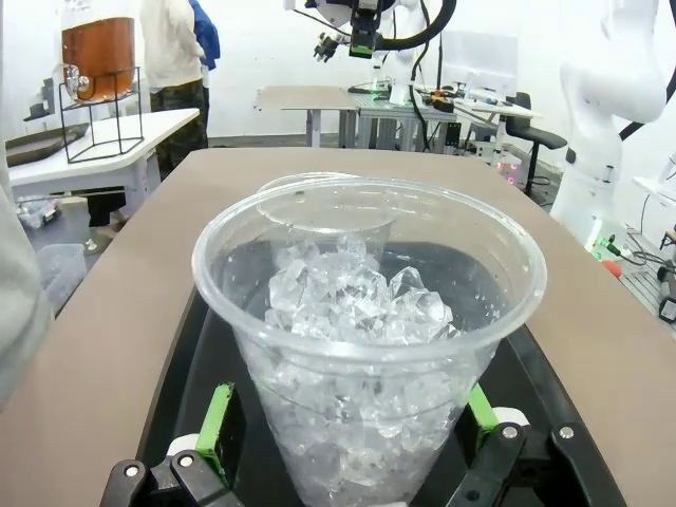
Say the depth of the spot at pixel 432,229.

~124mm

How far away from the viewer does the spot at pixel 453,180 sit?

~603mm

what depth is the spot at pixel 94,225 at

~2031mm

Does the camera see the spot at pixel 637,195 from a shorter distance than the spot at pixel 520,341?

no

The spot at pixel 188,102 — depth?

~1840mm

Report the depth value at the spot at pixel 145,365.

~245mm

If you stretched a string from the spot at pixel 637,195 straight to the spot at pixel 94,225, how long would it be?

~3575mm

